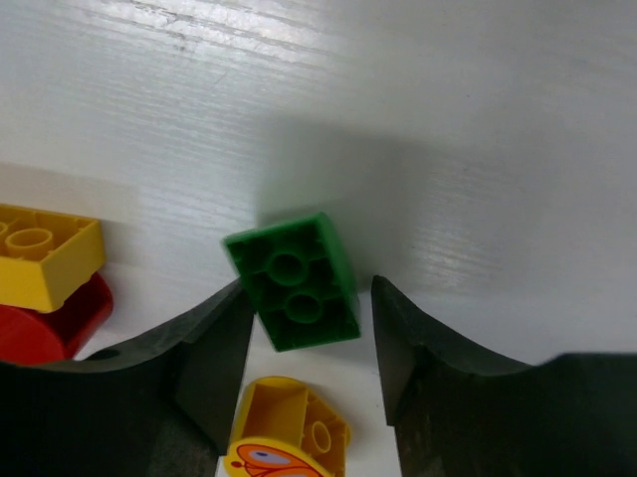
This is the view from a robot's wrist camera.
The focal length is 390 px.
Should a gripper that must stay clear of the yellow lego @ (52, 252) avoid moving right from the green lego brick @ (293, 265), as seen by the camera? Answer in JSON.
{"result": "no"}

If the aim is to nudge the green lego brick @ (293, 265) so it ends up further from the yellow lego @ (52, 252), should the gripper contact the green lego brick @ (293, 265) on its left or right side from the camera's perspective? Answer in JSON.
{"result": "left"}

